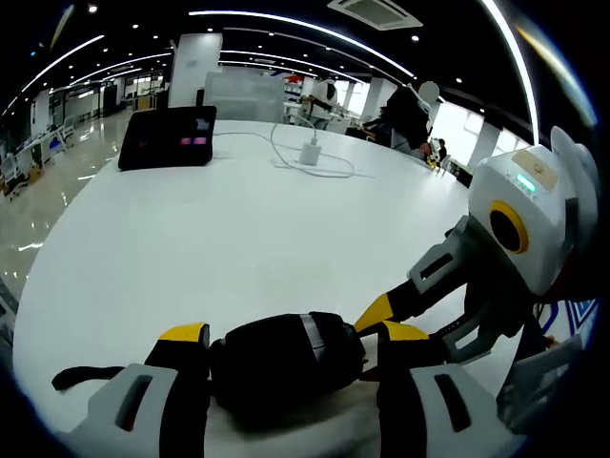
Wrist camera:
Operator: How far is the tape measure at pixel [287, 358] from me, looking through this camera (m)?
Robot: 0.067 meters
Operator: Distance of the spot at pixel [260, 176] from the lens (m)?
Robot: 0.396 meters
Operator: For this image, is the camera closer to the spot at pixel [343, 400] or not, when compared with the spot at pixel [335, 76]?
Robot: yes
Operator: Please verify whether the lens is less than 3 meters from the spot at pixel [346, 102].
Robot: no
